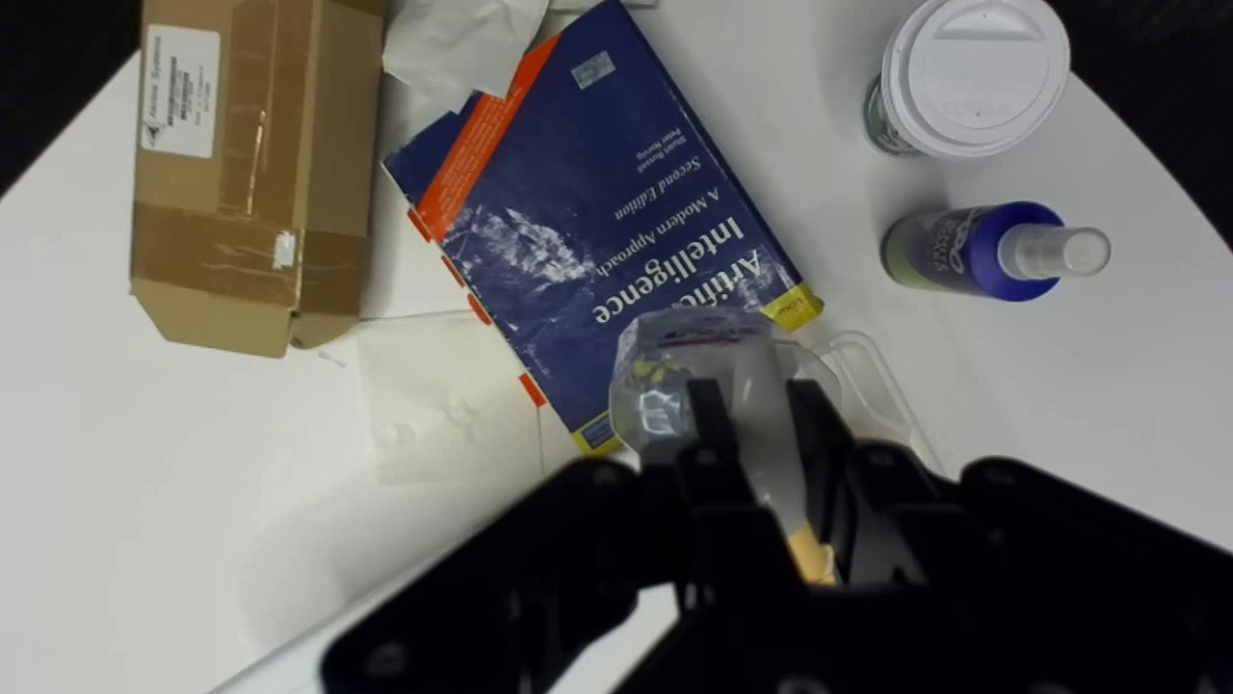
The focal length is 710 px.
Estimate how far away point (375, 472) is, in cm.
52.7
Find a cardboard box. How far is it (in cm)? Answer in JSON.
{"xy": [258, 66], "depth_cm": 42.9}
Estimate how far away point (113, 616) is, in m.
0.55
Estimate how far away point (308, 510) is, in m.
0.53
